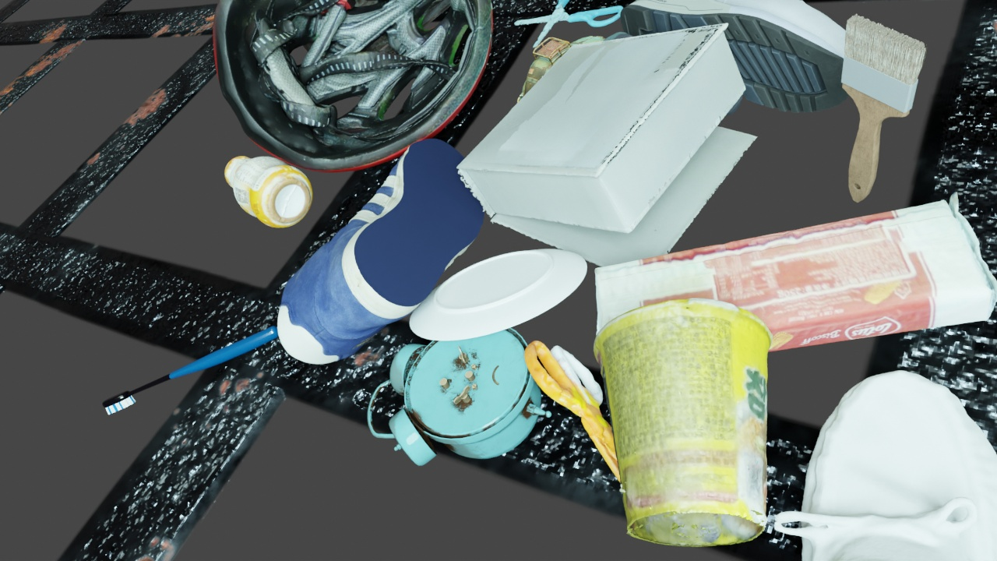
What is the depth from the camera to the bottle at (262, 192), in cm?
72.1
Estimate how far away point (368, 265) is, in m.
0.536
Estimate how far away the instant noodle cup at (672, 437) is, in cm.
38.4
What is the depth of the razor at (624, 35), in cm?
61.7
